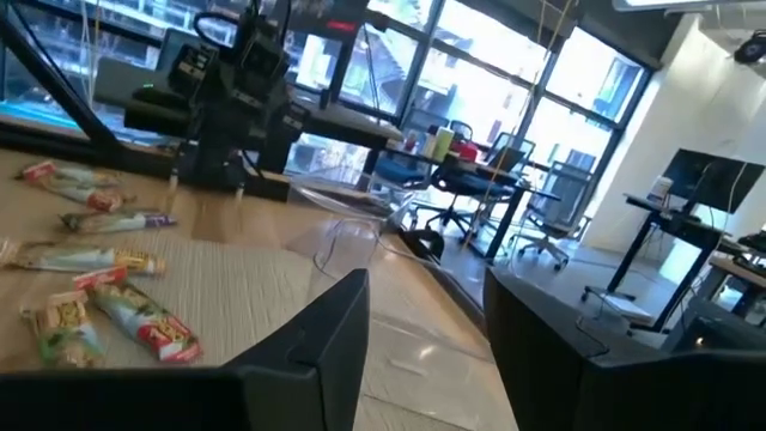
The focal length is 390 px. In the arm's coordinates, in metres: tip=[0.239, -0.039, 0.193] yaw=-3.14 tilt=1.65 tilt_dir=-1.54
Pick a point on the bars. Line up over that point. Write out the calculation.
Bars: at (97, 275)
Where the gripper would land: below the image
Offset right in the image ≈ -0.237 m
Offset up in the image ≈ 0.224 m
Image right, in the arm's axes = (cos(yaw), sin(yaw)) = (cos(-3.14), sin(-3.14)) = (-1.000, -0.002)
Image up, in the arm's axes = (-sin(yaw), cos(yaw)) = (0.002, -1.000)
Move = offset right × image right + offset up × image up = -0.237 × (-1.000, -0.002) + 0.224 × (0.002, -1.000) = (0.237, -0.224) m
Goal = tip + move = (0.239, -0.039) + (0.237, -0.224) = (0.476, -0.263) m
Distance to move = √(0.237² + (-0.224)²) = 0.326 m
Lined up before the move (within 0.02 m)? 0.326 ≥ 0.02, so no
